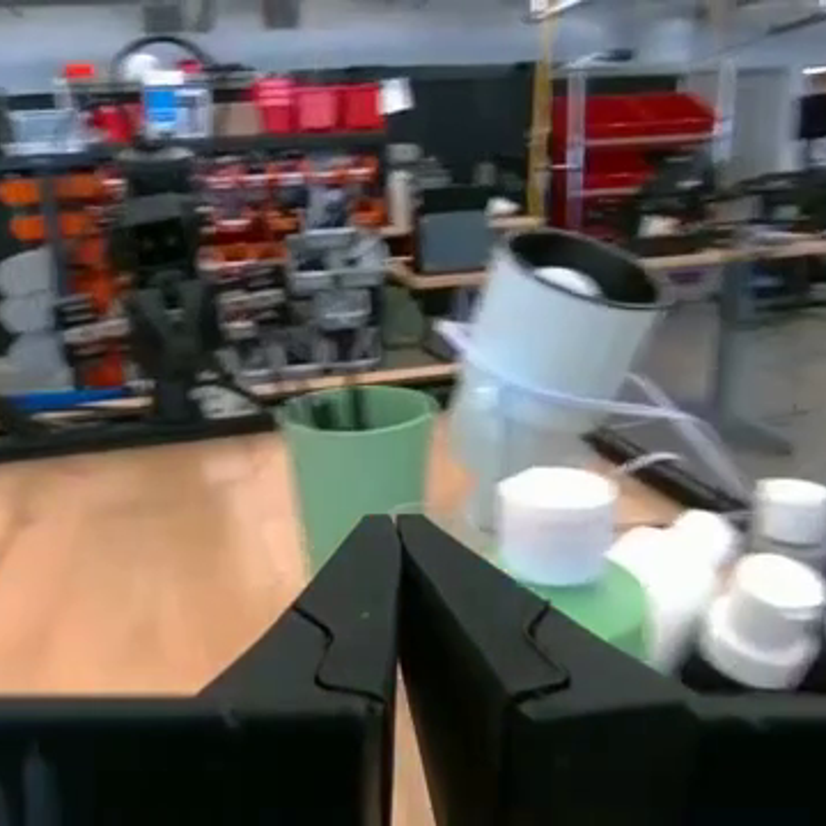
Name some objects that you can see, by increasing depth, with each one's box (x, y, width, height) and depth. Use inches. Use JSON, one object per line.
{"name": "white cylindrical container", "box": [496, 468, 124, 119], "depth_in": 7.1}
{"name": "white cylindrical container", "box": [698, 594, 121, 97], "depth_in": 10.8}
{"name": "white cylindrical container", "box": [670, 509, 71, 62], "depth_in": 12.5}
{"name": "green cup", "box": [278, 385, 160, 189], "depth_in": 15.4}
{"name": "red storage bin", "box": [252, 78, 44, 55], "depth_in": 83.7}
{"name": "red storage bin", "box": [296, 85, 44, 48], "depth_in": 85.0}
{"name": "red storage bin", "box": [342, 83, 41, 48], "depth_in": 86.5}
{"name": "metal shelving rack", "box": [551, 60, 186, 169], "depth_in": 172.2}
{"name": "red storage bin", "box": [551, 96, 96, 51], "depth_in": 173.8}
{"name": "red storage bin", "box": [633, 92, 83, 43], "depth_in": 174.8}

